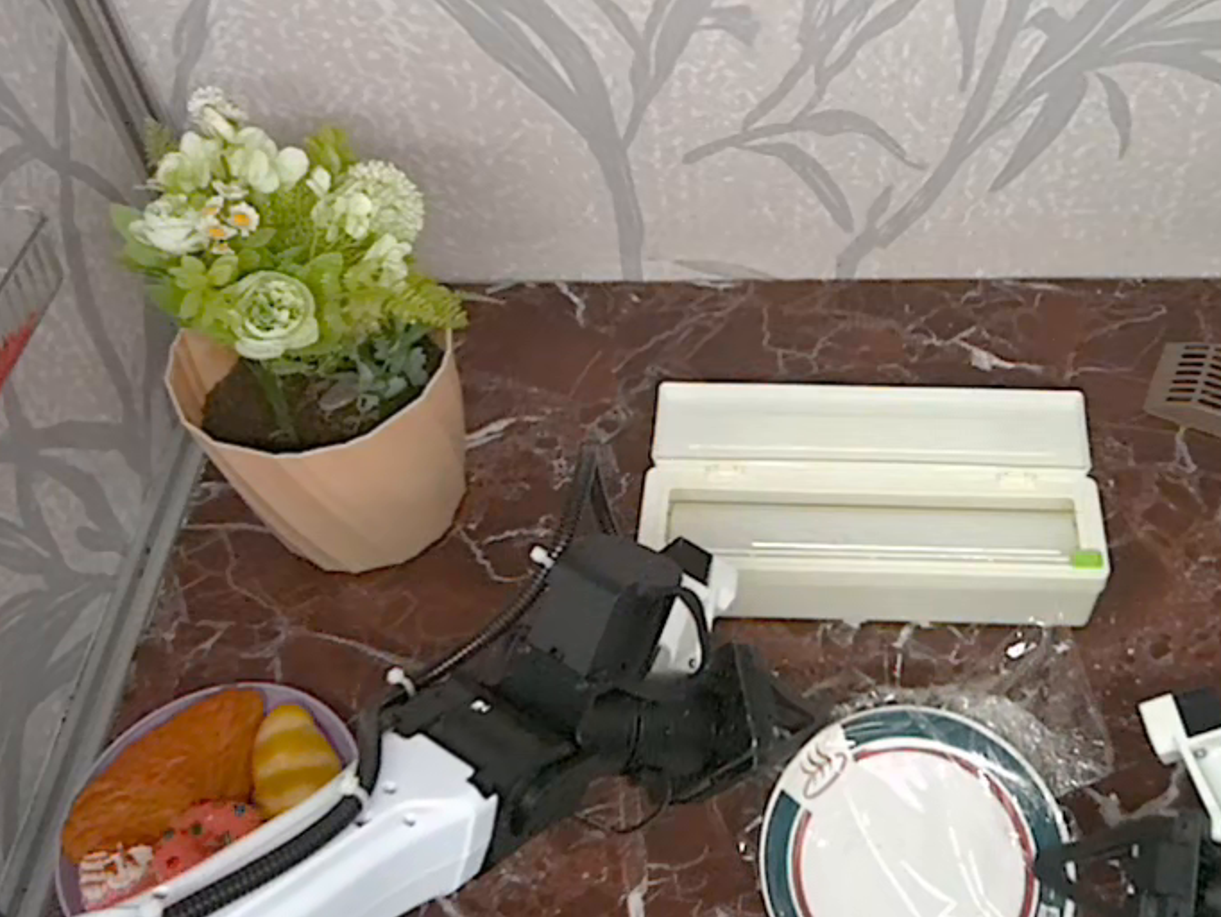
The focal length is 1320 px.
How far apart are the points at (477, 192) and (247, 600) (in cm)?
40.6
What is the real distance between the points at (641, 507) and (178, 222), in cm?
37.0
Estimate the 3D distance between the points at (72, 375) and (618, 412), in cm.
43.1
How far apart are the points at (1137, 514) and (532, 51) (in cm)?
62.3
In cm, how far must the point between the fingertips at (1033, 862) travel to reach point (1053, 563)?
24.9
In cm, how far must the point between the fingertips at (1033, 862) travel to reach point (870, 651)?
25.9
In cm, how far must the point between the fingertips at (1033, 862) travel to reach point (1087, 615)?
27.3
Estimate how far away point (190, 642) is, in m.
1.004
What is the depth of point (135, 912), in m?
0.471
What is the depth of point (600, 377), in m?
1.178
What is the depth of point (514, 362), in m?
1.187
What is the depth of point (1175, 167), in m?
1.181
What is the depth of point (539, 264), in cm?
125.4
